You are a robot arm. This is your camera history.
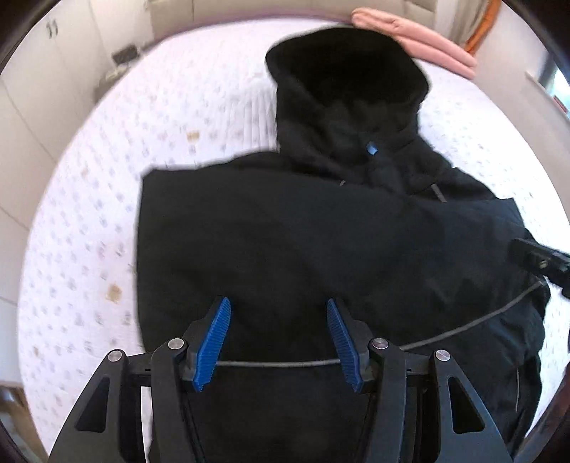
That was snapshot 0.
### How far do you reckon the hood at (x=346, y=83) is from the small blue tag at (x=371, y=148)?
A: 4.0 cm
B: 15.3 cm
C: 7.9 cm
B

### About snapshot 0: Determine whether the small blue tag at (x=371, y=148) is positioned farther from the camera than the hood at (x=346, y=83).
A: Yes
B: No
B

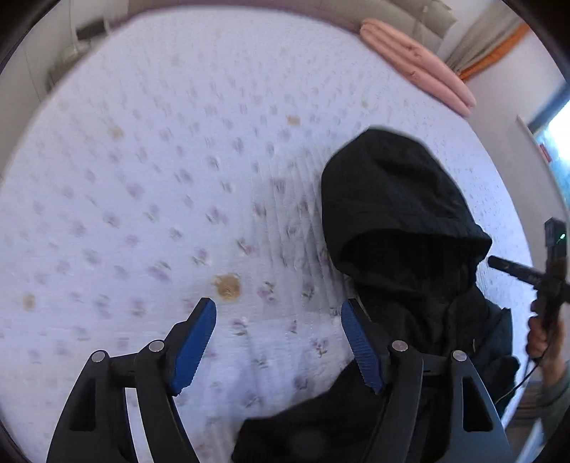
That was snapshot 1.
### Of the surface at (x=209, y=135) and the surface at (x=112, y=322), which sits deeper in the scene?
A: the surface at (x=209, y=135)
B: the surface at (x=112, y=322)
A

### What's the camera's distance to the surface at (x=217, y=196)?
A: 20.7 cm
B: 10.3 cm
A

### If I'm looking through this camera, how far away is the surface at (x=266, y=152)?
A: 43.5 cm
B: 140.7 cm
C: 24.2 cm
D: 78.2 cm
C

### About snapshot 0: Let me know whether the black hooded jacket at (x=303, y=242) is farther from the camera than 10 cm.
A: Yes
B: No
A

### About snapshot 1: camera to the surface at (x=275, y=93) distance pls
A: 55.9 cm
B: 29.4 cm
B

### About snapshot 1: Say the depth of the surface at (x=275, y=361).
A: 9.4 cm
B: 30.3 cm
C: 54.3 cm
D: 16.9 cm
D

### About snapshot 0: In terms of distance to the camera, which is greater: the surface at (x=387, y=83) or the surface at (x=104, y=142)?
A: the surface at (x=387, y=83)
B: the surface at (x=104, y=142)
B

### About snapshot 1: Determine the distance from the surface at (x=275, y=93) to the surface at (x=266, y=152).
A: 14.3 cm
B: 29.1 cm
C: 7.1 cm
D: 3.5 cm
A

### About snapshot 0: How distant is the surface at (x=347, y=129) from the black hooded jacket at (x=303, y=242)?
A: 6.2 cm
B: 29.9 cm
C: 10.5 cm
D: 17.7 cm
D

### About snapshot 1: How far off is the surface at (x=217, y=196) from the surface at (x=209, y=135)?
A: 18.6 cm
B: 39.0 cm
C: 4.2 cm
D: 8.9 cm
D

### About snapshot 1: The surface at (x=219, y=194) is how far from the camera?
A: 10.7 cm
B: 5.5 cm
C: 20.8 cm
C

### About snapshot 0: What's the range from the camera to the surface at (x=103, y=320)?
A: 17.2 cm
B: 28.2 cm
A

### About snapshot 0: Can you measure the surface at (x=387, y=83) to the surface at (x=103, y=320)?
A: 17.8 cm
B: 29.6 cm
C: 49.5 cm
C

